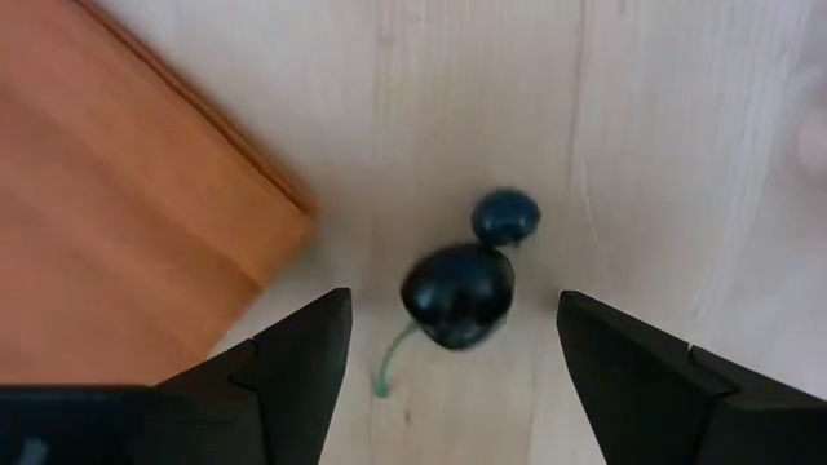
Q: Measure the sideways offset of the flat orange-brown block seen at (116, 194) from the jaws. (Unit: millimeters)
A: With respect to the gripper tips, the lateral displacement of the flat orange-brown block seen at (116, 194) is 84 mm left.
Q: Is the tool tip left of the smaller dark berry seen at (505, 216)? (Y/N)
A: Y
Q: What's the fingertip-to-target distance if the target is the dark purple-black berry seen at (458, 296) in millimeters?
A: The distance from the fingertips to the dark purple-black berry seen at (458, 296) is 11 mm.
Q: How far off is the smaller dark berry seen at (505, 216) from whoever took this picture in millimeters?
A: The camera sees the smaller dark berry seen at (505, 216) at a depth of 100 mm.
